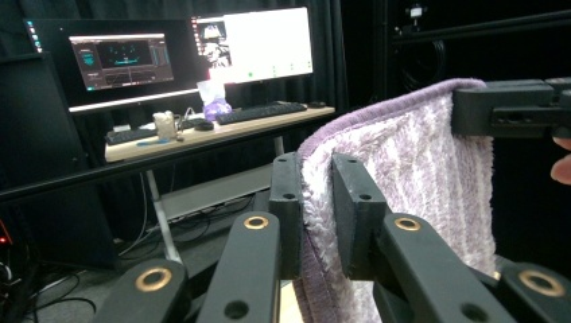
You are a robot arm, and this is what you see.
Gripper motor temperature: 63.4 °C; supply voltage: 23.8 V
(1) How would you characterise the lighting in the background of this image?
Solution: Dim, with bright monitor screens.
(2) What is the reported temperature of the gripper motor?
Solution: The reported gripper motor temperature is 63.4 °C.
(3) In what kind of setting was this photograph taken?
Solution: It was taken in an indoor workspace with a computer desk and dark curtains.
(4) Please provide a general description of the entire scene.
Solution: A dark gripper in the foreground holds the edge of a fluffy, light purple and white cloth, while another dark gripper holds the cloth at its upper right corner. Behind them, a light-coloured desk supports two lit monitors, keyboards and several small items. Dark curtains hang in the background, and part of a person's hand is visible at the right edge.
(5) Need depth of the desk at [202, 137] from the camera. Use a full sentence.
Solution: Relative to the camera, the desk at [202, 137] sits at a depth of 113 cm.
